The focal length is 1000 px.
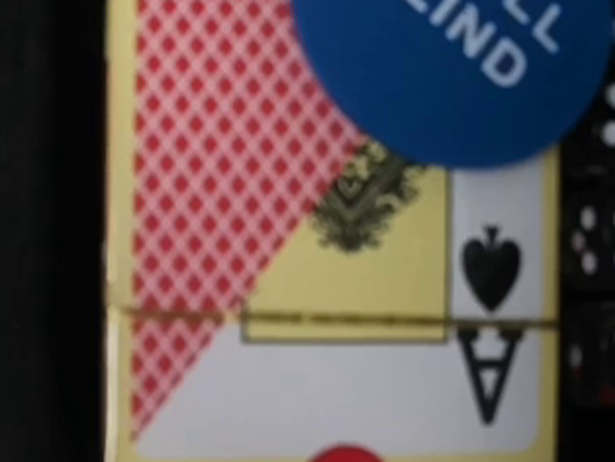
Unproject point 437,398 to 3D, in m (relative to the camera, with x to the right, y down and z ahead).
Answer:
(0.018, 0.023, 0.136)

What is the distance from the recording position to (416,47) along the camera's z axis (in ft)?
0.440

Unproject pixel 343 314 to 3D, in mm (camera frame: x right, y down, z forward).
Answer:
(5, 11, 133)

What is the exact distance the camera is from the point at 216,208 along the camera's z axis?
0.425ft

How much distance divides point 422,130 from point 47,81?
50mm

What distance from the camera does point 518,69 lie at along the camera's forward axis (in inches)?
5.44

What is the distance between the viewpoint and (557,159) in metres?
0.152

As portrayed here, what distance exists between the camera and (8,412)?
0.113m

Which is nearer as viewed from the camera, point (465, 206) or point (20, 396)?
point (20, 396)

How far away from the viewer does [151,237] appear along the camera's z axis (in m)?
0.127

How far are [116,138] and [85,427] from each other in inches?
1.48

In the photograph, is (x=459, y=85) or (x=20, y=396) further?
(x=459, y=85)

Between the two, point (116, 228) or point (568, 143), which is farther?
point (568, 143)

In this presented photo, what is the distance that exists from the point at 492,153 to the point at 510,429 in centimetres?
3.9

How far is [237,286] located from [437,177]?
32mm

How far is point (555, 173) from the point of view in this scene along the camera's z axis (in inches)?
5.66

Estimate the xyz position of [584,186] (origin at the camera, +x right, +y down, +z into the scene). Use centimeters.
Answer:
(4.3, -0.7, 15.6)

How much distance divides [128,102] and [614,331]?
0.265ft

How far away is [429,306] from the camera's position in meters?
0.136

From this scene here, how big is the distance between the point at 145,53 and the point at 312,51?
0.022 meters

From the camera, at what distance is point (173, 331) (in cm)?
12.7
